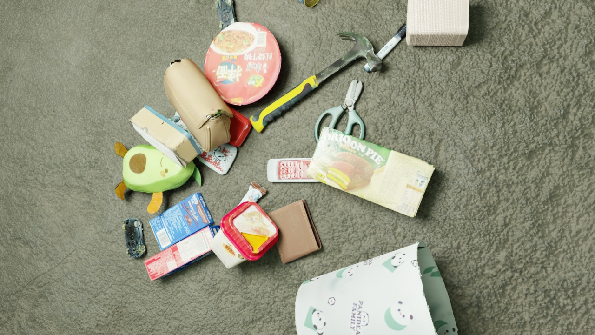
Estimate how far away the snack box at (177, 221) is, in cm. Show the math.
Opposite edges: (154, 234), (206, 206)
Physical size parallel to the image plane ≈ 14.9 cm
Size in the image = √((206 - 154)² + (234 - 206)²) = 59 px
Focal length ≈ 430 px
Distance = focal length · physical size / size in the image = 430 · 14.9 / 59 = 108.6 cm
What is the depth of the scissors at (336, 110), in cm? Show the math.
Opposite edges: (359, 81), (359, 138)
Physical size parallel to the image plane ≈ 12.8 cm
Size in the image = 138 - 81 = 57 px
Distance = focal length · physical size / size in the image = 430 · 12.8 / 57 = 96.6 cm
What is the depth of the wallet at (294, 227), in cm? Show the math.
Opposite edges: (285, 205), (303, 256)
Physical size parallel to the image plane ≈ 12.3 cm
Size in the image = √((303 - 285)² + (256 - 205)²) = 54 px
Distance = focal length · physical size / size in the image = 430 · 12.3 / 54 = 97.9 cm
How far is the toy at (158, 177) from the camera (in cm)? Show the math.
Opposite edges: (117, 185), (201, 185)
Physical size parallel to the image plane ≈ 20.8 cm
Size in the image = 201 - 117 = 84 px
Distance = focal length · physical size / size in the image = 430 · 20.8 / 84 = 106.5 cm
